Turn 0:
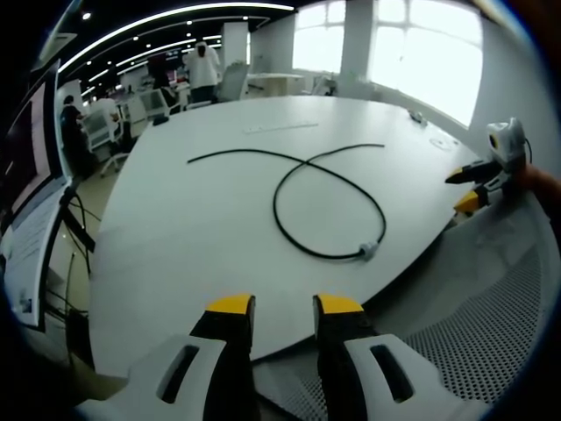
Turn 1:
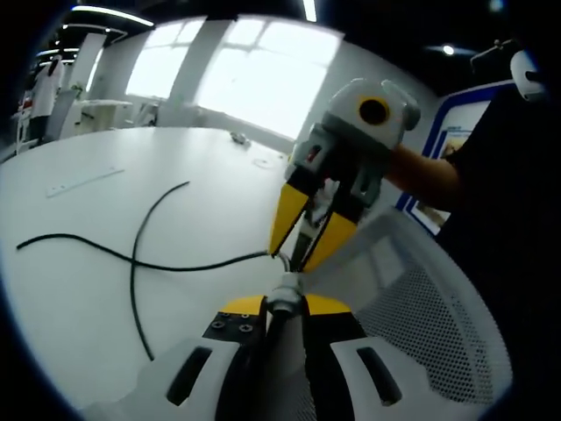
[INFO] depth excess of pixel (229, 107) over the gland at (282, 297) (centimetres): 209.3
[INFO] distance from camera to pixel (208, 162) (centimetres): 76.8
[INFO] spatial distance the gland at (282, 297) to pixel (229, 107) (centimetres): 265.9
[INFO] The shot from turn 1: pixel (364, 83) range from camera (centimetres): 11.6
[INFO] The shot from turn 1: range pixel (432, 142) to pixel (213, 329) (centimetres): 261.0
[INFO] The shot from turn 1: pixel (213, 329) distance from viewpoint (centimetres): 6.9
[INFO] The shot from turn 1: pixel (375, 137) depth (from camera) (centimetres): 14.3
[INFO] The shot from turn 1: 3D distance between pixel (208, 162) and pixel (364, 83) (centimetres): 77.7
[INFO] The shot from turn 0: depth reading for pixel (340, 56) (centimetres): 224.5
